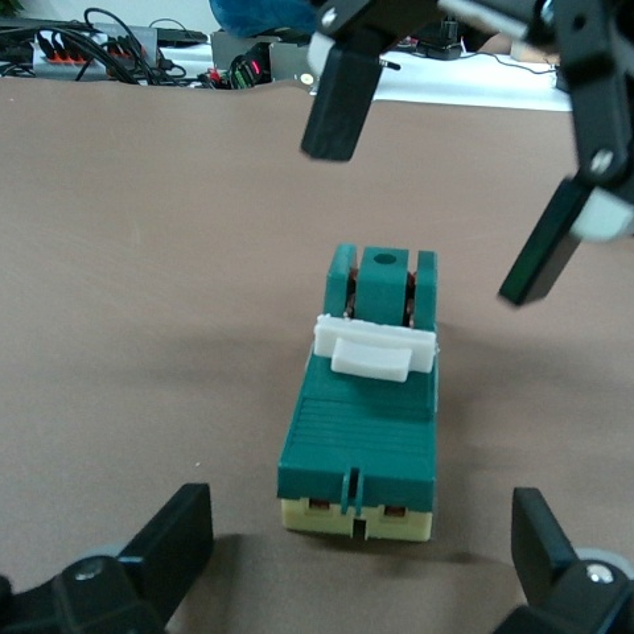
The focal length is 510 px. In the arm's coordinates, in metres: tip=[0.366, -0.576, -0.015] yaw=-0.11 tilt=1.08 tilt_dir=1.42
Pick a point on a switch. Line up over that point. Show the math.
Switch: at (363, 422)
Going straight down, the gripper lands at: (361, 516)
Gap right in the image ≈ -0.001 m
Gap up in the image ≈ 0.006 m
Image right, in the arm's axes = (cos(yaw), sin(yaw)) = (cos(-0.11), sin(-0.11)) = (0.994, -0.110)
Image up, in the arm's axes = (-sin(yaw), cos(yaw)) = (0.110, 0.994)
Move = gap right × image right + gap up × image up = -0.001 × (0.994, -0.110) + 0.006 × (0.110, 0.994) = (0.000, 0.006) m
Target = tip + move = (0.366, -0.576) + (0.000, 0.006) = (0.366, -0.570) m
Distance to move = √(0.000² + 0.006²) = 0.006 m
Already lined up (within 0.02 m)? 0.006 < 0.02, so yes
